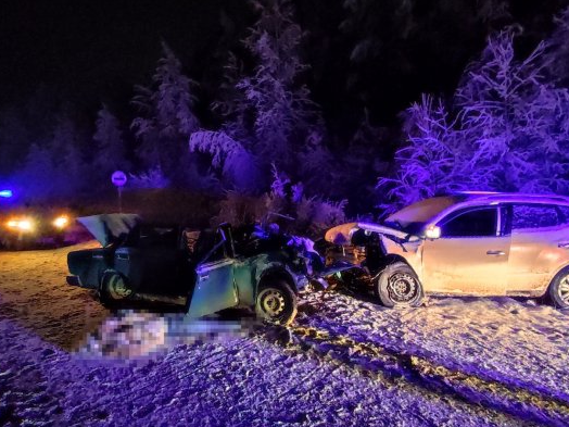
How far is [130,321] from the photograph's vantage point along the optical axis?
546cm

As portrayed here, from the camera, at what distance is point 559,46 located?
1254cm

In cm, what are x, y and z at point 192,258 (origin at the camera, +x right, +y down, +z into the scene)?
(-126, 61, 627)

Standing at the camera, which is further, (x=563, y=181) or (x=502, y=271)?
(x=563, y=181)

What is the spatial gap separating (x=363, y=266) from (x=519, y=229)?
2269mm

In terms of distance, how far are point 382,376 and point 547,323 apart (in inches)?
115

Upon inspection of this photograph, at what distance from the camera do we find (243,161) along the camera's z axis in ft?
68.4

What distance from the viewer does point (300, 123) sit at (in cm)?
2073

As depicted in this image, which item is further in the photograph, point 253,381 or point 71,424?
point 253,381

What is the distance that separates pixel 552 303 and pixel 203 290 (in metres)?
5.02

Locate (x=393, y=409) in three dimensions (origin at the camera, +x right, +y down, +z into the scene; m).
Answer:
(0.93, 1.67, 3.95)

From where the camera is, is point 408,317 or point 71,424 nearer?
point 71,424

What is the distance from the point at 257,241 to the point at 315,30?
69.5 ft

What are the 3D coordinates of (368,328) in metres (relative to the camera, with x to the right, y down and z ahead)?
(1.07, 1.47, 5.88)

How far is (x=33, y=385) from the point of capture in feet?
14.5

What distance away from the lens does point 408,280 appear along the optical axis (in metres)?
6.69

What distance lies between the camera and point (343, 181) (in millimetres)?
18165

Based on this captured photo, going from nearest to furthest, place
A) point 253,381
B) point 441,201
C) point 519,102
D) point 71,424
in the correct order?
point 71,424
point 253,381
point 441,201
point 519,102

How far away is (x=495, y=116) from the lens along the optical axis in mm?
12061

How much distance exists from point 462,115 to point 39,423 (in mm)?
13198

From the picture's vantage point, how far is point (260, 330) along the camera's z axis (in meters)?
5.82

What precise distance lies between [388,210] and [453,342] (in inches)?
341

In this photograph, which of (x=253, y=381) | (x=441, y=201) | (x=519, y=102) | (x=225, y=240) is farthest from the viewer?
(x=519, y=102)
